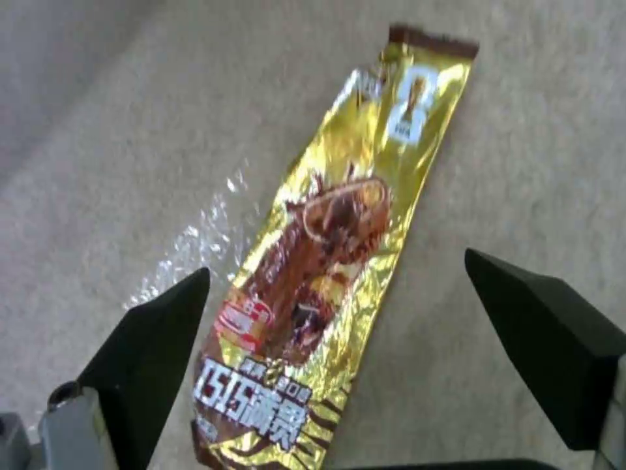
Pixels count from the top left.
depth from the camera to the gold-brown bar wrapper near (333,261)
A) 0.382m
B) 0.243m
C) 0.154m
C
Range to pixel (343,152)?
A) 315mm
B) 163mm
B
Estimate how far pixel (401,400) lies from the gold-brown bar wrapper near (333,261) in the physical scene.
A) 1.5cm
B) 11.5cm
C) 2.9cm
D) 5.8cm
D
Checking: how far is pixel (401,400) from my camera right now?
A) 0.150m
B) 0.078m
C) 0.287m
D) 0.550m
A
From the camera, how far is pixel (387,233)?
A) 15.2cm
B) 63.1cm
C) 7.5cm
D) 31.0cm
A
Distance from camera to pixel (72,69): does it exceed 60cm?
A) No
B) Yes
A
